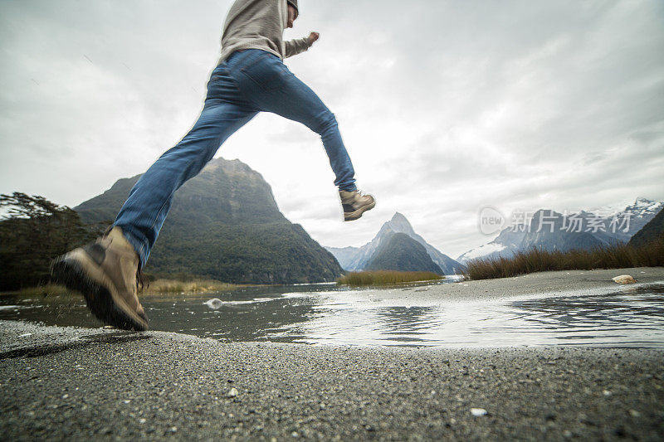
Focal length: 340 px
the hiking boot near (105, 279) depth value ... 33.1 inches.
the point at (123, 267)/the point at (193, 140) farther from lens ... The point at (193, 140).
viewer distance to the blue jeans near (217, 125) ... 43.5 inches.
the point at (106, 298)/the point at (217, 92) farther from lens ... The point at (217, 92).
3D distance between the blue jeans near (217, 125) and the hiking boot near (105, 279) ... 21.8 inches.
